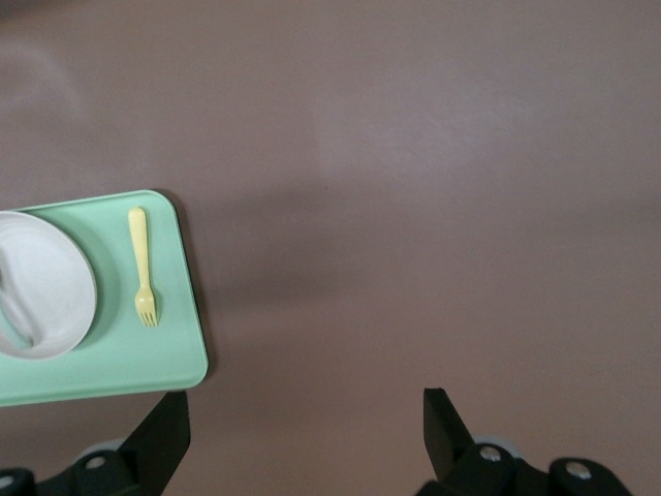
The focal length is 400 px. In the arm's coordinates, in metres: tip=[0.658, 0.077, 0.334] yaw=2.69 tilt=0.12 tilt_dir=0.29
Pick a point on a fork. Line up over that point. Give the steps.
Fork: at (146, 307)
Where the gripper would land: (345, 245)
Gap right in the image: about -0.260 m
Gap up in the image: about -0.083 m
Image right, in the arm's axes = (cos(yaw), sin(yaw)) = (cos(2.69), sin(2.69)) = (-0.900, 0.436)
Image up, in the arm's axes = (-sin(yaw), cos(yaw)) = (-0.436, -0.900)
Move = gap right * image right + gap up * image up = -0.260 * (-0.900, 0.436) + (-0.083) * (-0.436, -0.900) = (0.270, -0.039) m
Goal = tip + move = (0.658, 0.077) + (0.270, -0.039) = (0.928, 0.038) m
Distance to move = sqrt(0.270^2 + (-0.039)^2) = 0.273 m
Lined up to begin with (within 0.02 m)? 0.273 >= 0.02, so no
